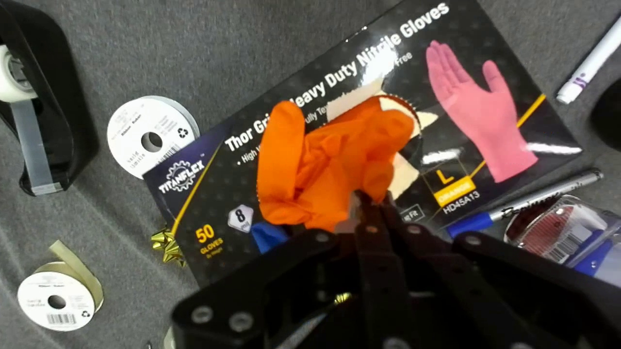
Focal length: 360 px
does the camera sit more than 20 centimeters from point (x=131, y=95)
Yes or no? Yes
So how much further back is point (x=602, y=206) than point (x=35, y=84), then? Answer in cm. 10.4 centimeters
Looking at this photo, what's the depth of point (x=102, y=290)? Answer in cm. 41.8 centimeters
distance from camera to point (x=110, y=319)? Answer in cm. 43.4 centimeters
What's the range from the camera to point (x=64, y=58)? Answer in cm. 31.7 centimeters
